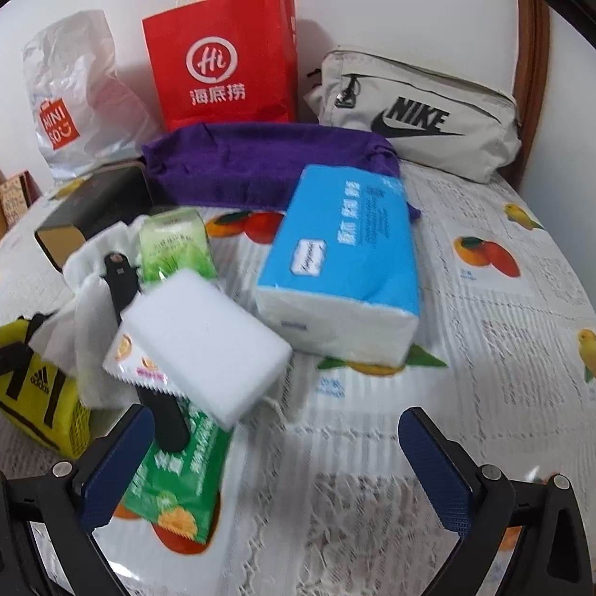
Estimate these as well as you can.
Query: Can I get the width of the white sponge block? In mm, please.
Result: 51 millimeters
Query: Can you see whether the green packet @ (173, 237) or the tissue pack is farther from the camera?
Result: The green packet
